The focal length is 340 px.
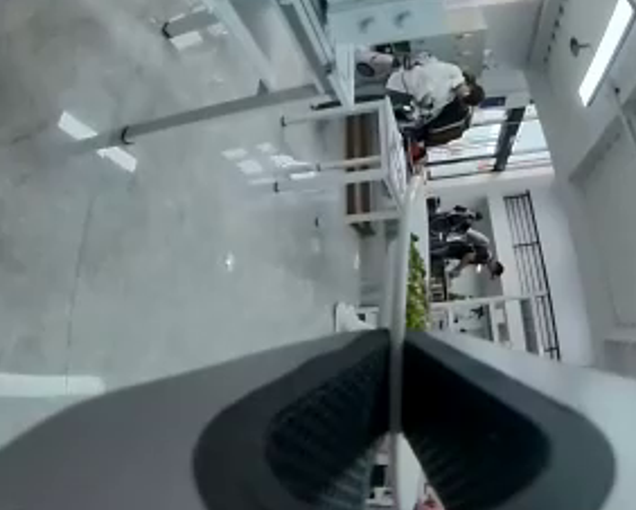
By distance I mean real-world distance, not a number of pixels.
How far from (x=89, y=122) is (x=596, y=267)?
12.946 ft

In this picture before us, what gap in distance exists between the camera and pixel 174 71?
111.4 cm

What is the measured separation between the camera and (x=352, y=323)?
285.5 centimetres

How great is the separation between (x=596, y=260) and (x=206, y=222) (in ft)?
11.58

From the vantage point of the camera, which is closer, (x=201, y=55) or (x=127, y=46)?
(x=127, y=46)

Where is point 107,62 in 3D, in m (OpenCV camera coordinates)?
(-0.647, -0.518, 0.849)

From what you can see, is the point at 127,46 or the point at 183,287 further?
the point at 183,287

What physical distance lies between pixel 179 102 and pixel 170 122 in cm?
38.5

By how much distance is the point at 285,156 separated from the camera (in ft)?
6.62

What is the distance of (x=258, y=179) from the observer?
171.8cm

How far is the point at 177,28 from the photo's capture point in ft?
3.39

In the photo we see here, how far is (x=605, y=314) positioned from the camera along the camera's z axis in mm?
2659

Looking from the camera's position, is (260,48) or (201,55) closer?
(260,48)

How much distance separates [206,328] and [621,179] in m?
3.23

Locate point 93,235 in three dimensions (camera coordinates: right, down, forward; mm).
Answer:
(-595, -26, 867)

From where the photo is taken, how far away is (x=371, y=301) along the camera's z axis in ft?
11.68

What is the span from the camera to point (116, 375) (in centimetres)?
91.0
